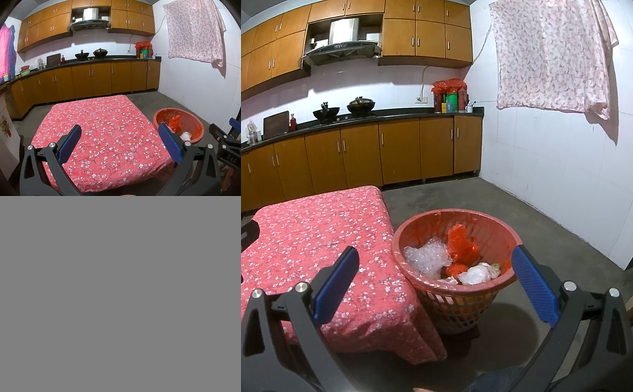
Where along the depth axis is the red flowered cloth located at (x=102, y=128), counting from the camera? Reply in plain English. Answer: Estimated at 36.4cm.
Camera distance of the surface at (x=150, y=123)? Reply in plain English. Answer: I'd say 38.1cm.
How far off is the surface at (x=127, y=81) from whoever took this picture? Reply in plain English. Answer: Approximately 191.1cm.
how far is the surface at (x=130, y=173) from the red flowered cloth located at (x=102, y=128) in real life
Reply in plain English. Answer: Roughly 21.8cm in a straight line.
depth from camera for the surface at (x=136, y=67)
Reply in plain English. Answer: I'd say 184.9cm.
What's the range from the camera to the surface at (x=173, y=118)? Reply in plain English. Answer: 41.5cm or so.
